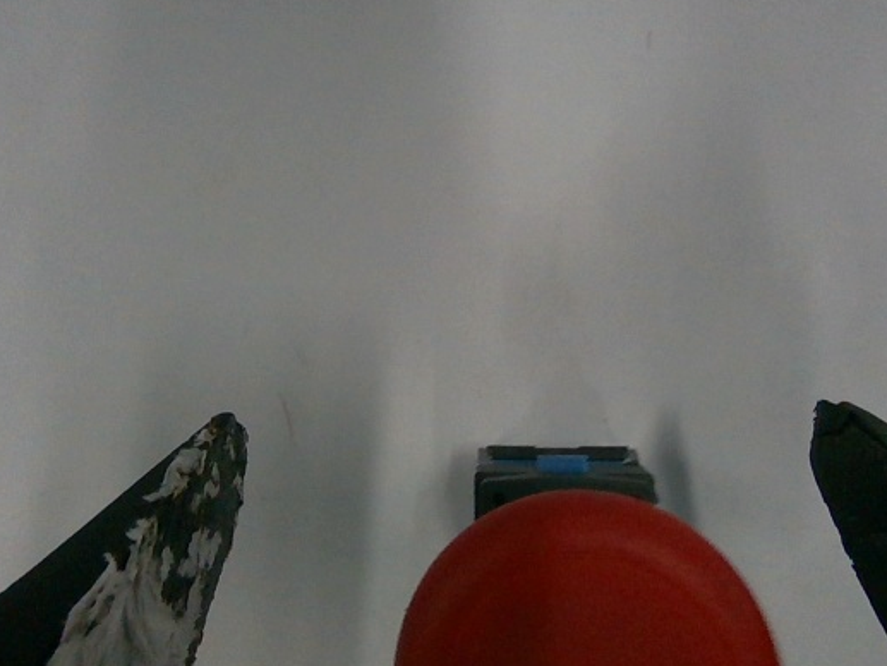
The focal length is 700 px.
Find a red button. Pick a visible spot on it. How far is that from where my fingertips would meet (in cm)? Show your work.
Where the fingertips would meet: pixel (534, 436), depth ~ 10.0 cm
Red button: pixel (587, 581), depth ~ 7.8 cm
Ahead = object depth - fingertip depth = 7.8 - 10.0 = -2.2 cm
Right of the fingertips ~ 0.4 cm
Down from the fingertips ~ 1.1 cm
Straight-line distance = sqrt(ahead**2 + right**2 + down**2) = sqrt((-2.2)**2 + 0.4**2 + 1.1**2) = 2.5 cm
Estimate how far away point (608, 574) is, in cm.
7.8
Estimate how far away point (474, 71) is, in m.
0.156
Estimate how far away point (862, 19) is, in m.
0.156
